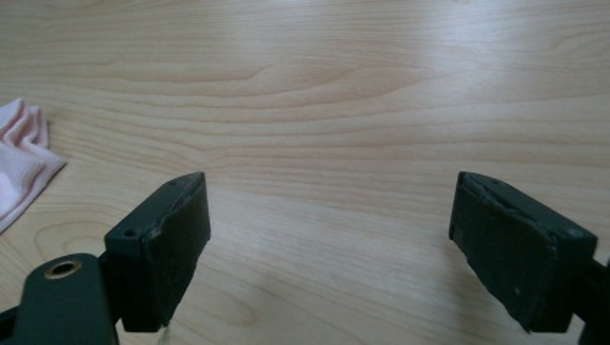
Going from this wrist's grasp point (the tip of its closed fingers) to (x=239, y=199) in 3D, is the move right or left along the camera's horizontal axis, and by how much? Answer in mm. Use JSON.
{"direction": "left", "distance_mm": 38}

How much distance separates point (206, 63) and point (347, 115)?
0.11 meters

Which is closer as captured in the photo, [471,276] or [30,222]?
[471,276]

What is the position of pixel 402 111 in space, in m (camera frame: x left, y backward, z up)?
(-0.046, -0.147, 0.029)

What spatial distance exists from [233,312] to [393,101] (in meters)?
0.12

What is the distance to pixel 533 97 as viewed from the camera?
5.35 inches

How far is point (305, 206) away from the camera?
130 millimetres

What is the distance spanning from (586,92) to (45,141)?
11.37 inches

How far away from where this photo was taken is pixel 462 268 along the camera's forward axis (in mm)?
104

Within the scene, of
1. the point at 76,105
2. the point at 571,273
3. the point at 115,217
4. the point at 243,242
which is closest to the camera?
the point at 571,273

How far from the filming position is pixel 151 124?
7.20 inches

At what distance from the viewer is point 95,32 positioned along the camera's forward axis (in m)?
0.28

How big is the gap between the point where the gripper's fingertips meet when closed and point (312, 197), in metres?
0.02

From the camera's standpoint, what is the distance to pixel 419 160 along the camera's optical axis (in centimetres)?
13.0

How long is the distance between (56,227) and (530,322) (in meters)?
0.19

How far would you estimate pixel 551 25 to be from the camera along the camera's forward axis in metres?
0.16

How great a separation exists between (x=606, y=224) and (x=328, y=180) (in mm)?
95

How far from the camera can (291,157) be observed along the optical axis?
0.15 m

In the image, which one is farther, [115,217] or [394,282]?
[115,217]

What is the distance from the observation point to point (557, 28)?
15.6 centimetres

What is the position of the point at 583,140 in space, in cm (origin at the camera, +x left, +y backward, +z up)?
(-10.8, -12.0, 1.2)

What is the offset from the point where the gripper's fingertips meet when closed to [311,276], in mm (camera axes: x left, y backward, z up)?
(6, -1, -31)

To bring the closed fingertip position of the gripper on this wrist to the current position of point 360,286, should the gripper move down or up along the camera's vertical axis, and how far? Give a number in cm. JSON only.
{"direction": "down", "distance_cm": 3.3}

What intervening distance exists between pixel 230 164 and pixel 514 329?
12.5 centimetres

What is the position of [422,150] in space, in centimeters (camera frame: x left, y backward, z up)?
(-5.0, -13.3, 0.9)

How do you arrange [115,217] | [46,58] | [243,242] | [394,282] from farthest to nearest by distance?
[46,58] → [115,217] → [243,242] → [394,282]

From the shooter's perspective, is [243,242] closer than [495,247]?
No
